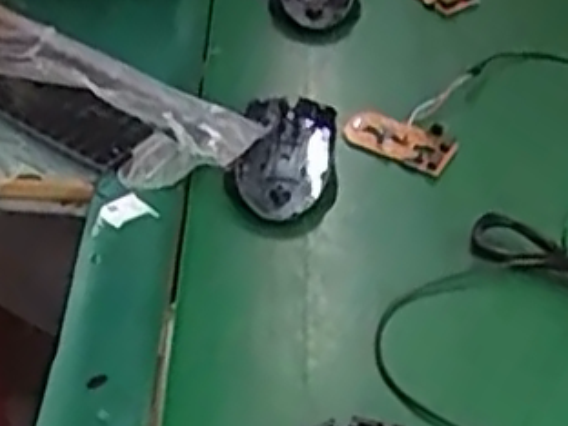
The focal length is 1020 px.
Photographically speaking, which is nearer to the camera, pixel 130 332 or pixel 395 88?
pixel 130 332

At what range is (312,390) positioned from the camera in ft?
1.62

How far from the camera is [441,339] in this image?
54.9 cm

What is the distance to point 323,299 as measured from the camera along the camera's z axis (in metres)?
0.54

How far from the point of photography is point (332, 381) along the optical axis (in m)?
0.50

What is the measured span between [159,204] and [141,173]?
0.03 metres

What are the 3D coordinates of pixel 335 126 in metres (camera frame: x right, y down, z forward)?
(0.033, -0.055, 0.657)

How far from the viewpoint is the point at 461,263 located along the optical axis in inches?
22.85

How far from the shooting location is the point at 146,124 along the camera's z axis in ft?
2.03

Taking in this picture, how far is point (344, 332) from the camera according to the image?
527 mm

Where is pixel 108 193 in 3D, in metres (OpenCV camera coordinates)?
(-0.102, -0.011, 0.586)

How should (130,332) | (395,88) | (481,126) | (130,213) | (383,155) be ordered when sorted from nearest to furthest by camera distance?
(130,332), (130,213), (383,155), (481,126), (395,88)

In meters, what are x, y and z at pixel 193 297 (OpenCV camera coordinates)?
(-0.049, 0.046, 0.549)

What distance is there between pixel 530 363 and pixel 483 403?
0.109ft

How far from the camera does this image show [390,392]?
1.628 feet

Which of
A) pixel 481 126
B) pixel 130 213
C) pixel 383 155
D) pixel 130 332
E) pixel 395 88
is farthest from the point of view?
pixel 395 88

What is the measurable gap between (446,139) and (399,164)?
0.03 meters

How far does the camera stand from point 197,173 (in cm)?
59.7

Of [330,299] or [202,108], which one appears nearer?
[330,299]

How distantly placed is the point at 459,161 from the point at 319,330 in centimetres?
25.0

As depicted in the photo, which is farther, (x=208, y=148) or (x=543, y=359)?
(x=208, y=148)

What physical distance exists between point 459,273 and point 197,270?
147 millimetres

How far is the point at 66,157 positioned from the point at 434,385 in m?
0.26
